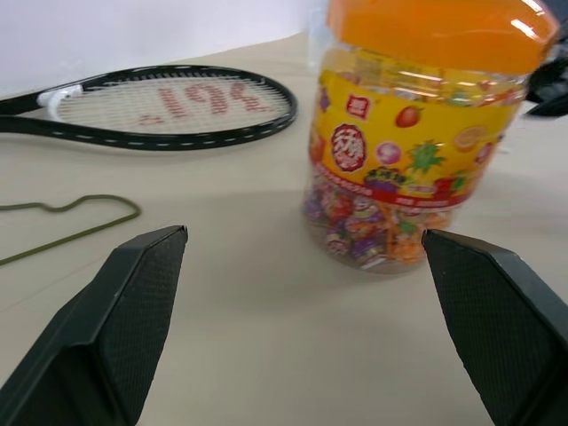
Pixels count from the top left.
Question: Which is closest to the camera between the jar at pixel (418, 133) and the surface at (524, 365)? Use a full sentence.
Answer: The nearer to the camera, of the jar at pixel (418, 133) and the surface at (524, 365), is the surface at (524, 365).

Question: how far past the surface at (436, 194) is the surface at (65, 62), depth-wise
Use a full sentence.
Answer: The surface at (65, 62) sits deeper in the scene than the surface at (436, 194), by 0.287 meters.

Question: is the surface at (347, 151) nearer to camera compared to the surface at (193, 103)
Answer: yep

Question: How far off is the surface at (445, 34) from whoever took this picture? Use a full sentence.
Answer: The scene depth at the surface at (445, 34) is 0.162 meters.

